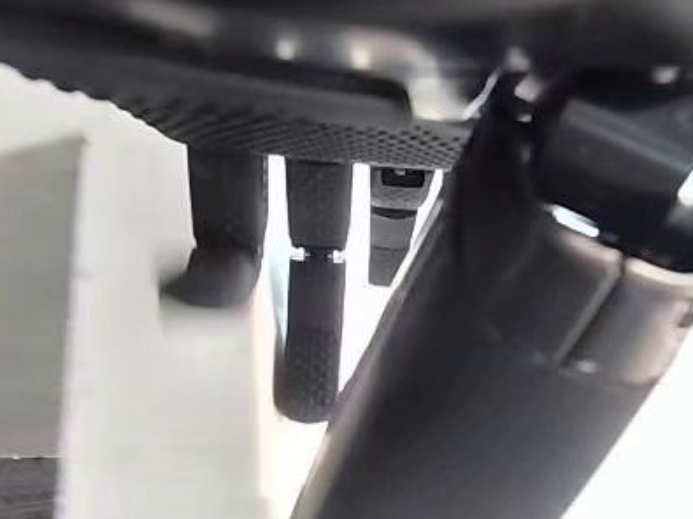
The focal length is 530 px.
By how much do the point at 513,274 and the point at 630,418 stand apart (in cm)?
3.0

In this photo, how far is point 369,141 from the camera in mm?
78

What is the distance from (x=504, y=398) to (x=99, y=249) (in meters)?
0.11

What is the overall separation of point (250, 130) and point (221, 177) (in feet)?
0.16

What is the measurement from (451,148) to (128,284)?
0.285ft

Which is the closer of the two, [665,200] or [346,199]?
[665,200]

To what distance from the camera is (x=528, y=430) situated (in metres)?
0.07

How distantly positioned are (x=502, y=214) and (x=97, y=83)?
4.7cm

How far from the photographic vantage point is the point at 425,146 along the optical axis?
0.08 metres

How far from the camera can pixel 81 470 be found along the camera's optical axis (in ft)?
0.35

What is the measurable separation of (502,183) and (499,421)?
30 mm

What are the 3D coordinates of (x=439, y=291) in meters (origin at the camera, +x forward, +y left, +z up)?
(0.066, -0.012, -0.004)

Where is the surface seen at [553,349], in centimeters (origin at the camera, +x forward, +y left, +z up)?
(5.9, -2.4, -1.1)

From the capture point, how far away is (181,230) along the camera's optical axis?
14.0 centimetres

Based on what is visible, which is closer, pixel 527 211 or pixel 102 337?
pixel 527 211

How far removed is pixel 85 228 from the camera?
0.14m

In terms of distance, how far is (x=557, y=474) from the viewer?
2.71 inches

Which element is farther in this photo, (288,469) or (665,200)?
(288,469)

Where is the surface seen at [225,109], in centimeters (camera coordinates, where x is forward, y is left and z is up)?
(6.8, 1.5, 1.8)

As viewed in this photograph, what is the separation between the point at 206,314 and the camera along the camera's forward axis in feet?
0.42

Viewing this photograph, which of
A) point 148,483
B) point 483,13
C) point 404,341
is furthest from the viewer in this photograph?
point 148,483

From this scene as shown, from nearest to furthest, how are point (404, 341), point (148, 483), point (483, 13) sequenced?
1. point (483, 13)
2. point (404, 341)
3. point (148, 483)

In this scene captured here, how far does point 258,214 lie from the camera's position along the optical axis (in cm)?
13.4
